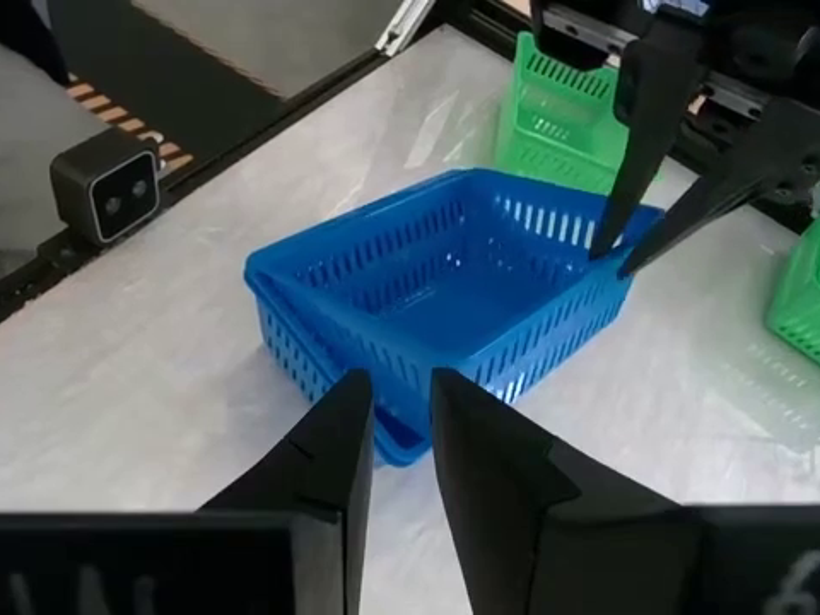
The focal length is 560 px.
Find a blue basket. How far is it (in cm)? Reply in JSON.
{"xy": [445, 279], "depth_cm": 31.4}
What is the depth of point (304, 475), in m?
0.065
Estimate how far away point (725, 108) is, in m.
0.201
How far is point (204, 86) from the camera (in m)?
1.747
